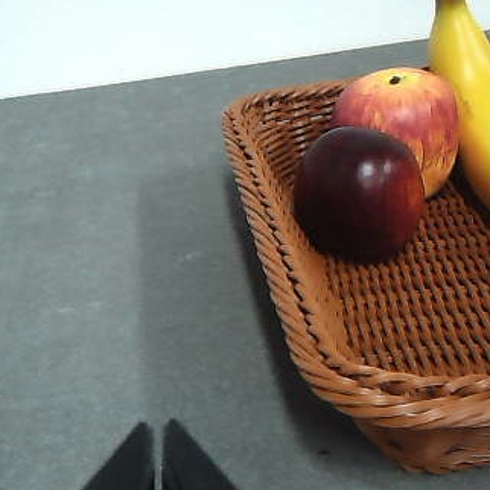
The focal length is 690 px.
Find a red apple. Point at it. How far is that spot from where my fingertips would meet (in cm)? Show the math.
Where the fingertips would meet: at (164, 442), depth: about 12.3 cm
Red apple: at (410, 104), depth: about 36.7 cm
Forward = object depth - fingertip depth = 36.7 - 12.3 = 24.4 cm
Right of the fingertips: about 13.2 cm
Down from the fingertips: about -12.1 cm
Distance = sqrt(forward^2 + right^2 + down^2) = sqrt(24.4^2 + 13.2^2 + (-12.1)^2) = 30.3 cm
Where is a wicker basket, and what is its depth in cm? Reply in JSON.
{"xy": [470, 352], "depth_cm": 29.3}
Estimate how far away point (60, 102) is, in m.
0.696
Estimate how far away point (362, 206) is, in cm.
33.0
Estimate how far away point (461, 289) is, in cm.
32.9
